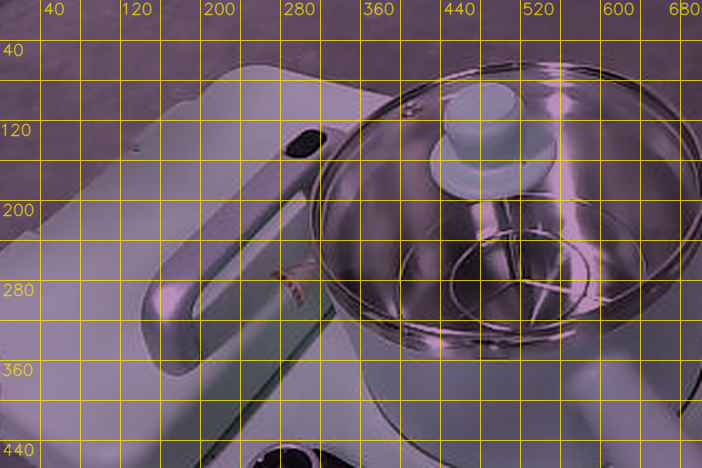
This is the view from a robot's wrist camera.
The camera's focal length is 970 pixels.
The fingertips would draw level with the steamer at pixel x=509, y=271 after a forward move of 26.2 centimeters.
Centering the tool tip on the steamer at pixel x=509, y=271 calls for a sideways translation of 6.6 centimeters to the right.
